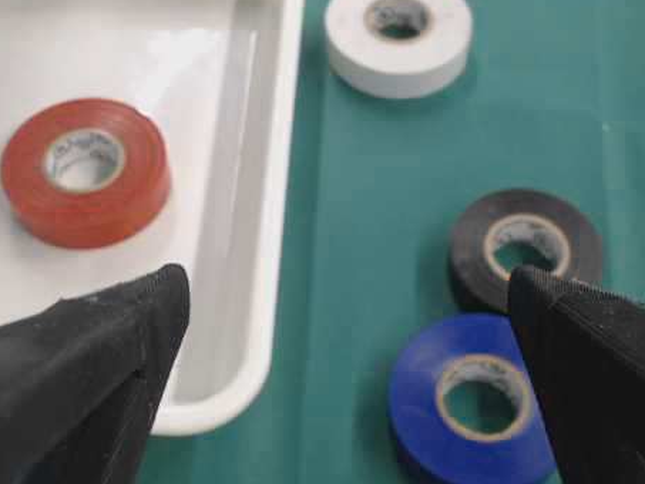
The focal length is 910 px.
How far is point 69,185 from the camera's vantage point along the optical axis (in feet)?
1.399

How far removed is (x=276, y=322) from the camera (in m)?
0.395

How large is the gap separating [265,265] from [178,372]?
61 millimetres

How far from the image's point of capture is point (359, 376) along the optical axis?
38.0cm

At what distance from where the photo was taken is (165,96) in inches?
18.27

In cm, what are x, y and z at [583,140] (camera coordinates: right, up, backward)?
(13.0, 5.1, -45.1)

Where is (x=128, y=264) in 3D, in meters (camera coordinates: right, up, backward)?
(-0.087, -0.010, -0.408)

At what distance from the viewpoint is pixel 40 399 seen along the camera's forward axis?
10.4 cm

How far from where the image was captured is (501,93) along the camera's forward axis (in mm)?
468

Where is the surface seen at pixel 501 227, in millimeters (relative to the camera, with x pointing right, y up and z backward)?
(79, 7, -400)

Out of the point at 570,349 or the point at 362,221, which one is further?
the point at 362,221

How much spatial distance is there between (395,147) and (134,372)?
321 millimetres

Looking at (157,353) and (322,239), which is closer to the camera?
(157,353)

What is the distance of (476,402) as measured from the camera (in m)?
0.371

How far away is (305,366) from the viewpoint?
383 mm

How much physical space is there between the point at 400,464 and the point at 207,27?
261 mm

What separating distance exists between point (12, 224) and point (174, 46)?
132 mm

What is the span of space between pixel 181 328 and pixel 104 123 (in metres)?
0.279

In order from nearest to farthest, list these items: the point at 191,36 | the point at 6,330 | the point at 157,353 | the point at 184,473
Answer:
the point at 6,330
the point at 157,353
the point at 184,473
the point at 191,36

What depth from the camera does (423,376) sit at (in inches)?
14.11

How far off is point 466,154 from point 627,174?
79 mm

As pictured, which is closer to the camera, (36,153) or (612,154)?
(36,153)

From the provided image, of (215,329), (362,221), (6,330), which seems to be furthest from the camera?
(362,221)
